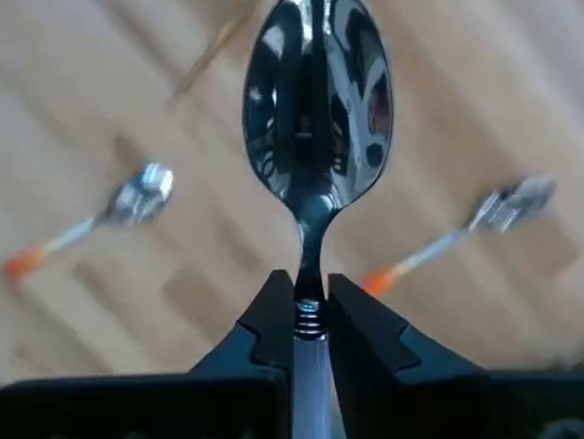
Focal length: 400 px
Input: Find the real distance, not the image one, between the spot at (77, 122) and the spot at (232, 122). Roughly is fine.
Output: 13 cm.
Input: Report the depth value at the spot at (51, 373). Roughly is fine.
Output: 37 cm.
Input: does the camera sit more than 10 cm from the spot at (427, 255)
Output: Yes.
Input: Q: distance between the spot at (117, 241) and the spot at (51, 373)? Roughly is fine.
Output: 15 cm.
Input: What's the straight distance from the spot at (206, 344) over to the spot at (426, 135)? Roughly is fine.
Output: 26 cm.
Input: 72 cm: is the spot at (232, 122) farther than that from the camera?
Output: No.
